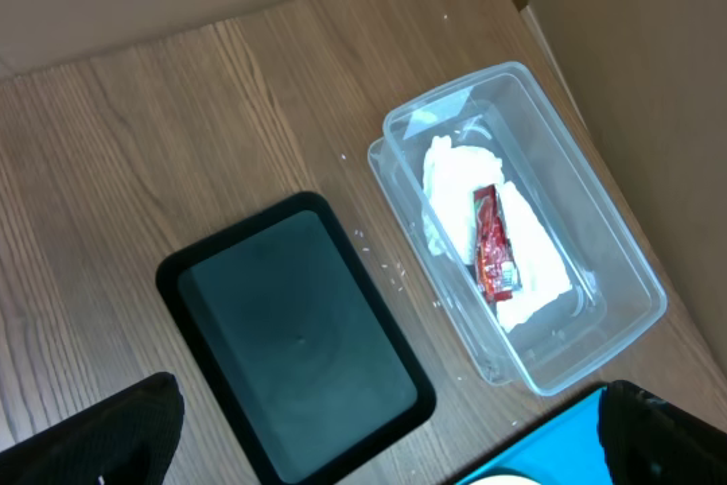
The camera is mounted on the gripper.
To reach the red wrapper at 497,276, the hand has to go right.
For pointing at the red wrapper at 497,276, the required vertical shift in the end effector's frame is down.
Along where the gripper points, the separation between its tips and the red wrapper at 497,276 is 0.360 m.
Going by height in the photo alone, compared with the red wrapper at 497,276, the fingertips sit lower.
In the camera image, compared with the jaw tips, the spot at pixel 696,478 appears lower.
